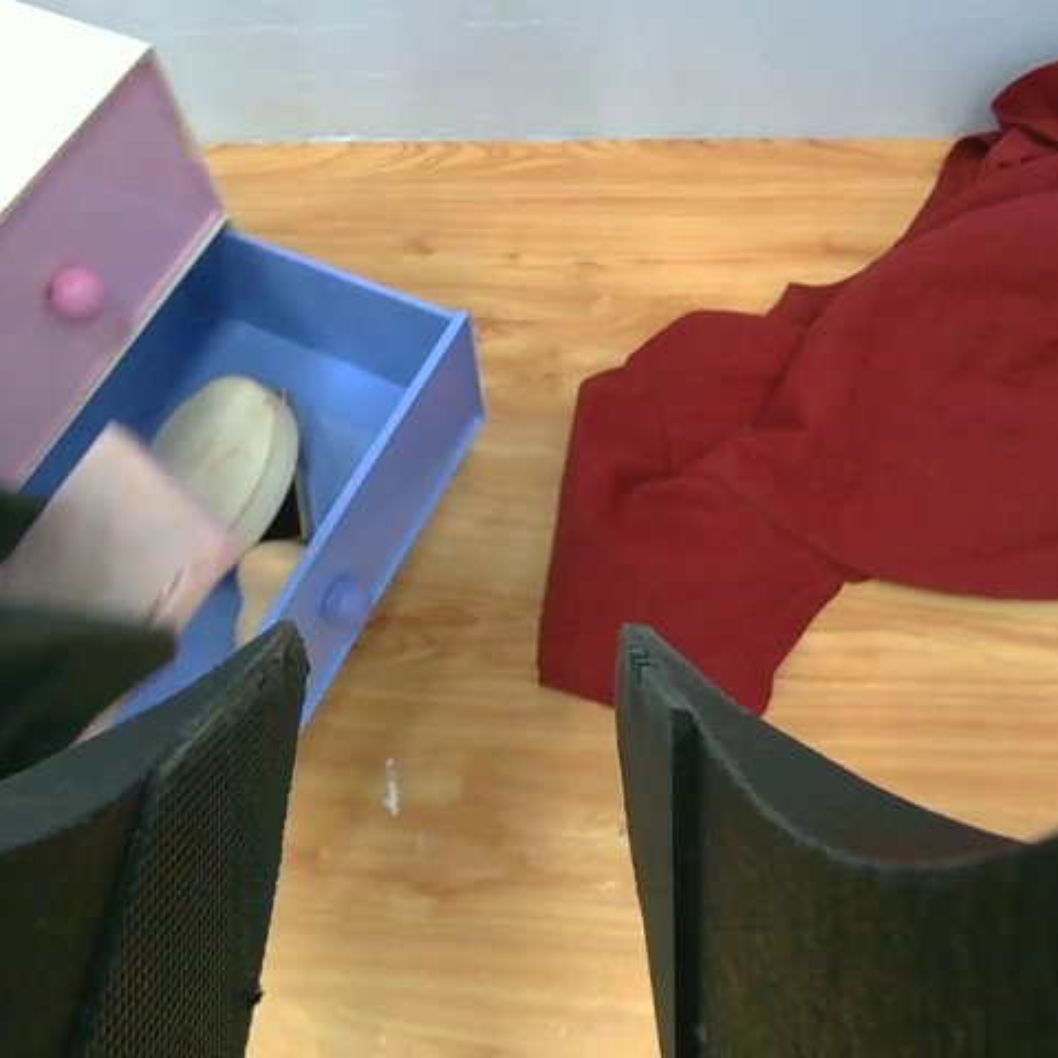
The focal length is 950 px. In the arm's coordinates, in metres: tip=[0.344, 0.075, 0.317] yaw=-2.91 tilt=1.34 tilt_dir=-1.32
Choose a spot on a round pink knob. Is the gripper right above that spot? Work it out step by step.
Round pink knob: at (78, 287)
Spot straight below the gripper: (540, 880)
Error right in the image ≈ -0.146 m
Error up in the image ≈ 0.166 m
Image right, in the arm's axes = (cos(yaw), sin(yaw)) = (cos(-2.91), sin(-2.91)) = (-0.973, -0.230)
Image up, in the arm's axes = (-sin(yaw), cos(yaw)) = (0.230, -0.973)
Move = error right × image right + error up × image up = -0.146 × (-0.973, -0.230) + 0.166 × (0.230, -0.973) = (0.180, -0.128) m
Target = tip + move = (0.344, 0.075) + (0.180, -0.128) = (0.524, -0.053) m
Length of the move = √(0.180² + (-0.128)²) = 0.221 m
Lined up (within 0.02 m)? 0.221 ≥ 0.02, so no
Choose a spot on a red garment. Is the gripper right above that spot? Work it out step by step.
Red garment: at (999, 419)
Spot straight below the gripper: (540, 880)
Error right in the image ≈ 0.240 m
Error up in the image ≈ 0.219 m
Image right, in the arm's axes = (cos(yaw), sin(yaw)) = (cos(-2.91), sin(-2.91)) = (-0.973, -0.230)
Image up, in the arm's axes = (-sin(yaw), cos(yaw)) = (0.230, -0.973)
Move = error right × image right + error up × image up = 0.240 × (-0.973, -0.230) + 0.219 × (0.230, -0.973) = (-0.183, -0.268) m
Target = tip + move = (0.344, 0.075) + (-0.183, -0.268) = (0.161, -0.193) m
Length of the move = √((-0.183)² + (-0.268)²) = 0.325 m
Lined up (within 0.02 m)? 0.325 ≥ 0.02, so no
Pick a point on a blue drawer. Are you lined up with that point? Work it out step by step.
Blue drawer: at (265, 318)
Spot straight below the gripper: (540, 880)
Error right in the image ≈ -0.120 m
Error up in the image ≈ 0.236 m
Image right, in the arm's axes = (cos(yaw), sin(yaw)) = (cos(-2.91), sin(-2.91)) = (-0.973, -0.230)
Image up, in the arm's axes = (-sin(yaw), cos(yaw)) = (0.230, -0.973)
Move = error right × image right + error up × image up = -0.120 × (-0.973, -0.230) + 0.236 × (0.230, -0.973) = (0.171, -0.202) m
Target = tip + move = (0.344, 0.075) + (0.171, -0.202) = (0.515, -0.127) m
Length of the move = √(0.171² + (-0.202)²) = 0.265 m
Lined up (within 0.02 m)? 0.265 ≥ 0.02, so no
